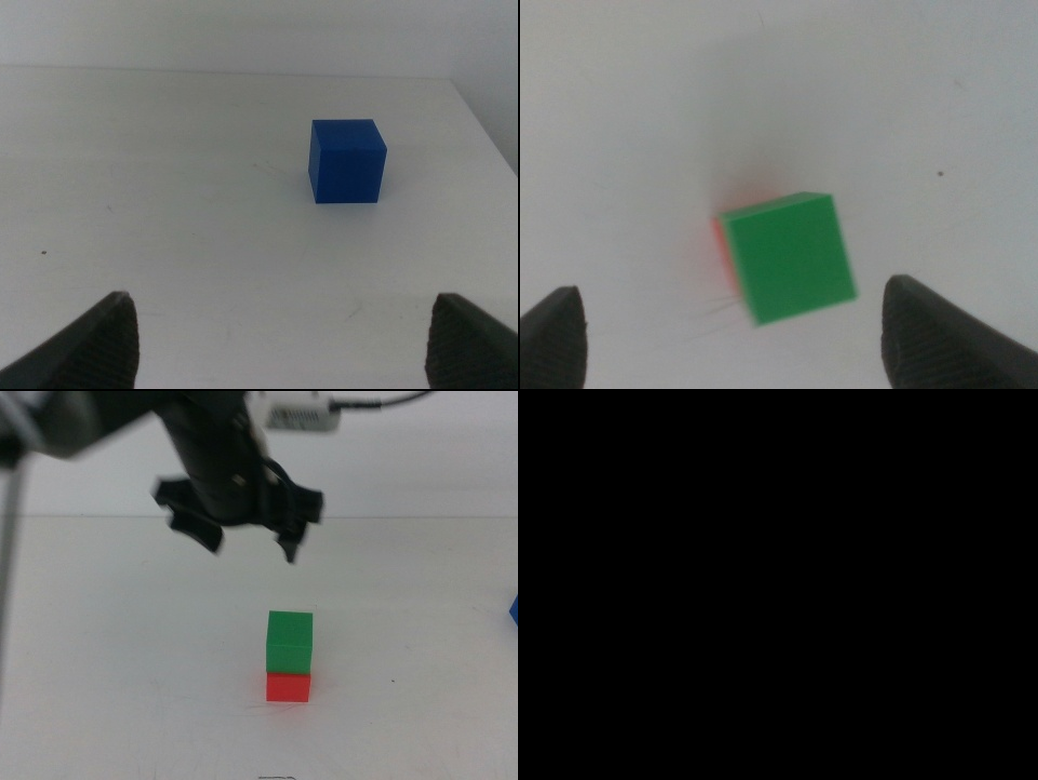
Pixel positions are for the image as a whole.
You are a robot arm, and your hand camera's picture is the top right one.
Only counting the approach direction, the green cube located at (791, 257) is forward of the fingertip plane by 83 millimetres.
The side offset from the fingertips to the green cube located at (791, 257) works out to 25 millimetres right.
